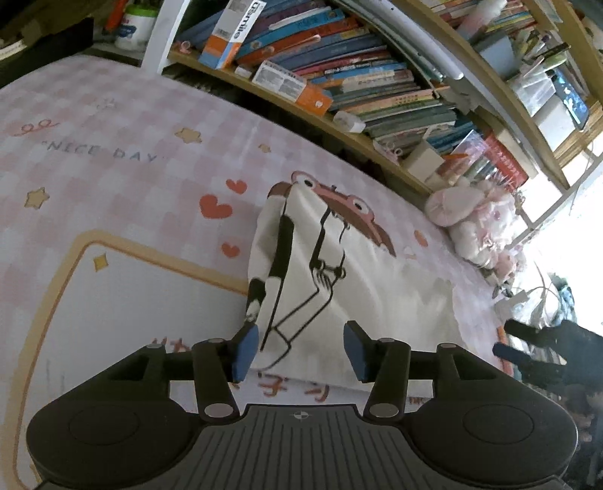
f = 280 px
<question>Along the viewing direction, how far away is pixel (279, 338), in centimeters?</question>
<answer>17.4</answer>
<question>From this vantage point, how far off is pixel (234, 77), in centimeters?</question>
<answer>39.1</answer>
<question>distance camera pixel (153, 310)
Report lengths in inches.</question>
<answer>6.6</answer>
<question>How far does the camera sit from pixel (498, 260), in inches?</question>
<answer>21.0</answer>
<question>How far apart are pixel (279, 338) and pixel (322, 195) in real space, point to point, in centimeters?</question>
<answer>23.7</answer>
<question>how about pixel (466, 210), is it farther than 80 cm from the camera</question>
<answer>no</answer>
